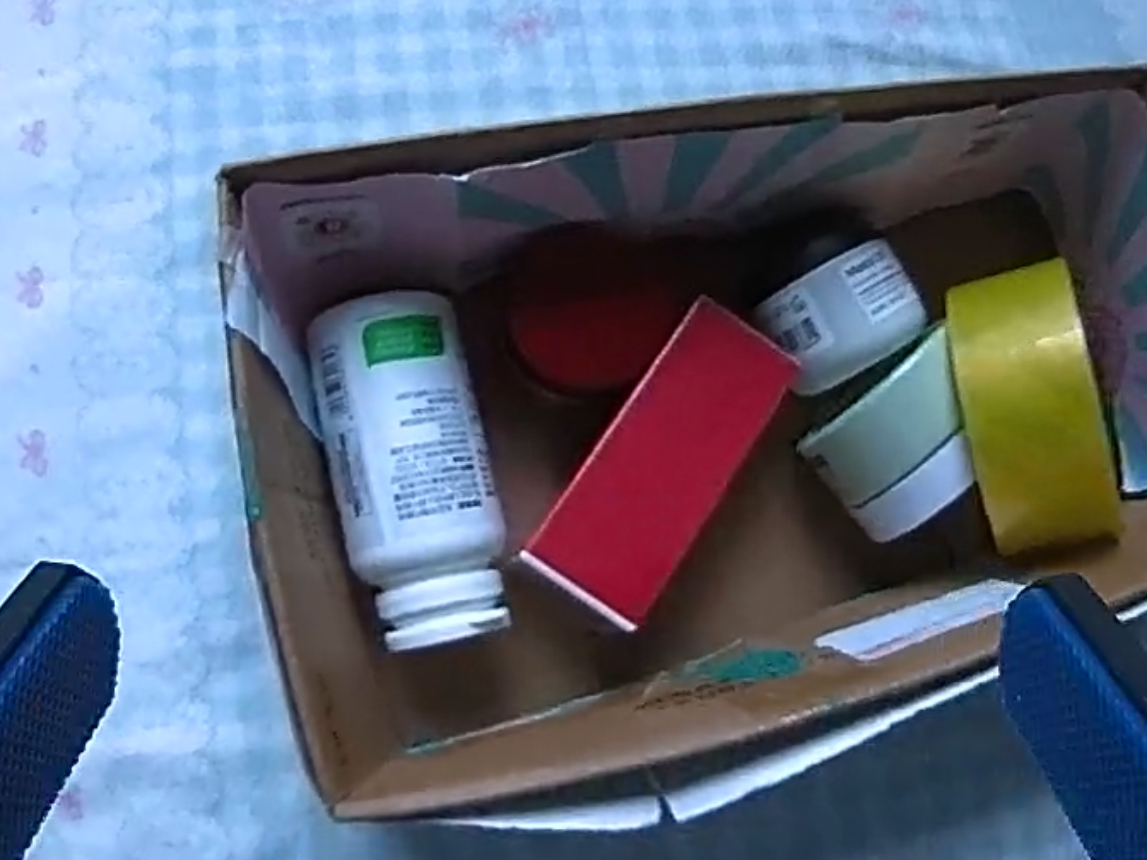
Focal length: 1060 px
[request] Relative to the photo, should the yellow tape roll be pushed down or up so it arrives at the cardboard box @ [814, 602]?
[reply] Down
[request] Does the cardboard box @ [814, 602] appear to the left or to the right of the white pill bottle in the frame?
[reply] Right
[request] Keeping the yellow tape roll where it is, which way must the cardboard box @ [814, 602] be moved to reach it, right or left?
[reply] Right
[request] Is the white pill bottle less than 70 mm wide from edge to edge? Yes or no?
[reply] Yes
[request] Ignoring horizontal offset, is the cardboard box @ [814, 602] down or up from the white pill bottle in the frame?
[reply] Down
